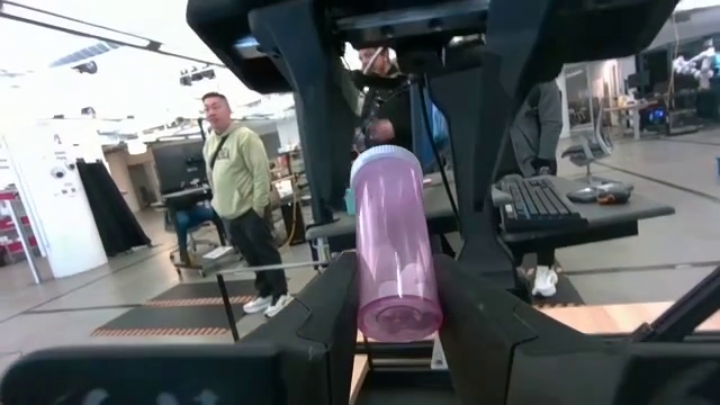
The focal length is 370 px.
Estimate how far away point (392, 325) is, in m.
0.092
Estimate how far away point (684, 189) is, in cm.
355.5
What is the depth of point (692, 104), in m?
4.814
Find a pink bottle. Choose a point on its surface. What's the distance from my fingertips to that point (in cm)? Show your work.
Where the fingertips would meet: at (397, 269), depth: about 11.0 cm
Pink bottle: at (393, 243), depth: about 10.2 cm
Ahead = object depth - fingertip depth = 10.2 - 11.0 = -0.8 cm
Right of the fingertips: about -0.2 cm
Down from the fingertips: about -0.9 cm
Distance = sqrt(ahead^2 + right^2 + down^2) = sqrt((-0.8)^2 + (-0.2)^2 + (-0.9)^2) = 1.2 cm
